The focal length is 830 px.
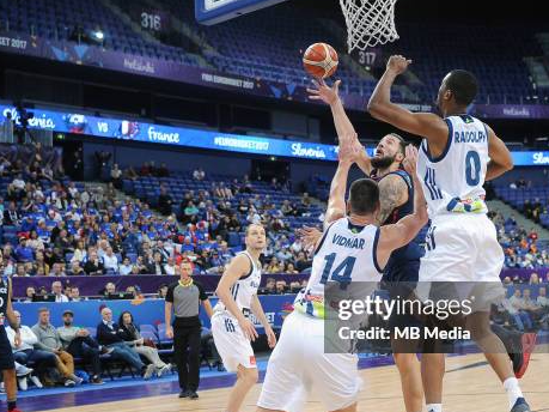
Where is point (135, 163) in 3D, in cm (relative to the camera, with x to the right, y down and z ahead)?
(-514, -157, 3056)

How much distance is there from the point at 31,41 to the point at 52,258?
409 inches

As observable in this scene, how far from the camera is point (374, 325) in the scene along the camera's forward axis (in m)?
14.4

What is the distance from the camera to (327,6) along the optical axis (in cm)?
4024

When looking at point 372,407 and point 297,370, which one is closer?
point 297,370

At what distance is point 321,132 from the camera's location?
37.5 m

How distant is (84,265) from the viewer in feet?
54.9

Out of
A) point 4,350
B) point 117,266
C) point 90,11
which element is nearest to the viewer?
point 4,350

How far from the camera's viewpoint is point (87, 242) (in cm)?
1861

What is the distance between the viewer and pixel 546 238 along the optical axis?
116ft

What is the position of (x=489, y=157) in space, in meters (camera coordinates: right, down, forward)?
(1.38, -0.31, 5.33)

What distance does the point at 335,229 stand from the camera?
4.83m

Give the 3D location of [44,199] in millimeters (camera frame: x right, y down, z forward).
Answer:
(-5649, -162, 20247)

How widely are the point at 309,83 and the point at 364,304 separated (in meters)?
28.8

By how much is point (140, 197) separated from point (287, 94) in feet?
28.3

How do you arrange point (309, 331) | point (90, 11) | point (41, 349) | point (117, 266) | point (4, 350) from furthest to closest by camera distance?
point (90, 11)
point (117, 266)
point (41, 349)
point (4, 350)
point (309, 331)

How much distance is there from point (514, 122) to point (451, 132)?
126 feet

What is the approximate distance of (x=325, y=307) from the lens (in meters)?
4.69

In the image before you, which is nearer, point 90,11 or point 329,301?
point 329,301

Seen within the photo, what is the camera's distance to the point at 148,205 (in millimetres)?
25826

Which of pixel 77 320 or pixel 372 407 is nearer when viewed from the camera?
pixel 372 407

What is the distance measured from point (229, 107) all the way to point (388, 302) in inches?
1086

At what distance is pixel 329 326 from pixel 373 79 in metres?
33.5
